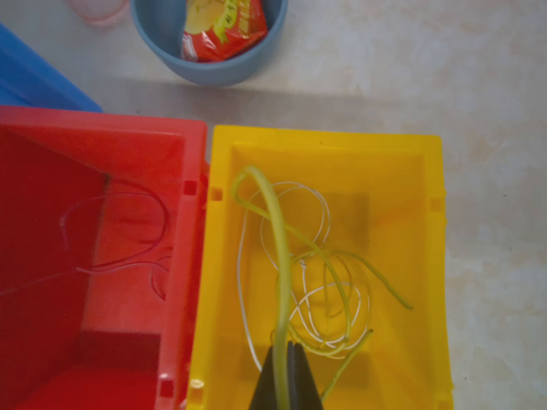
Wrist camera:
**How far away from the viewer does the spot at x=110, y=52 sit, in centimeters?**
23.1 cm.

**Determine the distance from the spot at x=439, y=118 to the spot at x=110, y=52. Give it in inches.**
12.2 in.

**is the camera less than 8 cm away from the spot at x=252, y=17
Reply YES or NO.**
NO.

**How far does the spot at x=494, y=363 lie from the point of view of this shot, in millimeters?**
166 mm.

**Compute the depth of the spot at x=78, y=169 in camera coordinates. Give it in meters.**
0.175 m.

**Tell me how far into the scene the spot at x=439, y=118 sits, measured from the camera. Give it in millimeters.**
204 mm.

